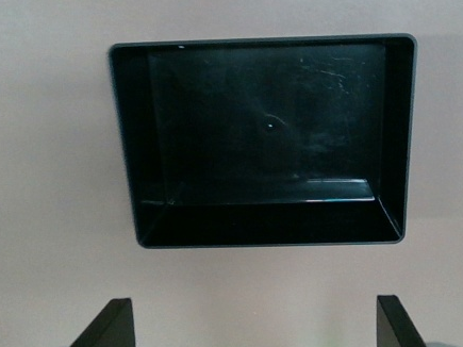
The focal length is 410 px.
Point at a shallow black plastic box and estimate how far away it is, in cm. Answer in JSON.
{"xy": [262, 141], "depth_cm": 56.4}
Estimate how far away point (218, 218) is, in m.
0.557
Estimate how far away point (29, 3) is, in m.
0.515
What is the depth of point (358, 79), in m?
0.533
